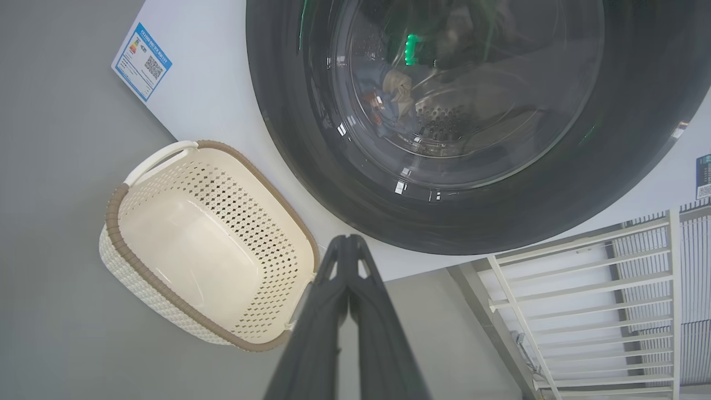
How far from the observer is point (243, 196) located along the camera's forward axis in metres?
0.466

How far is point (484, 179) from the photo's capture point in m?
0.351

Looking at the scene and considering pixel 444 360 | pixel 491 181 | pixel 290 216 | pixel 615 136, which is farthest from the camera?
pixel 444 360

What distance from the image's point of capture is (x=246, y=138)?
425 millimetres

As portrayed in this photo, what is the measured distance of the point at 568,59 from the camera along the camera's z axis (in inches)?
10.35

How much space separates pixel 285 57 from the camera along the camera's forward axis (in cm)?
31.0

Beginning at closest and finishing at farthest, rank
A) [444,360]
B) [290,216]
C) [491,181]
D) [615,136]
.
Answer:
1. [615,136]
2. [491,181]
3. [290,216]
4. [444,360]

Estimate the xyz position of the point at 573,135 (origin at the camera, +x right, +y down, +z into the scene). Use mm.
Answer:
(237, -64, 288)

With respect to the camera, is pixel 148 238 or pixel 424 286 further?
pixel 424 286

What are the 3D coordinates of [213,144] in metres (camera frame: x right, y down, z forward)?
(-0.208, -0.073, 0.393)

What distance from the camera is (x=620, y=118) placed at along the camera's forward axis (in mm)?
260

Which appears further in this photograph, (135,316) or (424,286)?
(424,286)

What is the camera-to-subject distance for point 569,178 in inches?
11.93

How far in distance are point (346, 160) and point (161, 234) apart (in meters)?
0.318

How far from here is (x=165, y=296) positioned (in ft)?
0.873

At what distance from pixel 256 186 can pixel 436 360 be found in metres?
0.891

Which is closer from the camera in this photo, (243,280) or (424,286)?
(243,280)

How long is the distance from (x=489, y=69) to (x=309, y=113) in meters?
0.219

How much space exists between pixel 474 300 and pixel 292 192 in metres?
1.347

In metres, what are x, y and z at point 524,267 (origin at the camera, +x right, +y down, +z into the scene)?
(0.864, 0.377, 1.378)

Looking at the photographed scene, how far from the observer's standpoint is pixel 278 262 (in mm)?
516

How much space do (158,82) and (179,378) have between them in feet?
1.412

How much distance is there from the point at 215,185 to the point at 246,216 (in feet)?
0.249
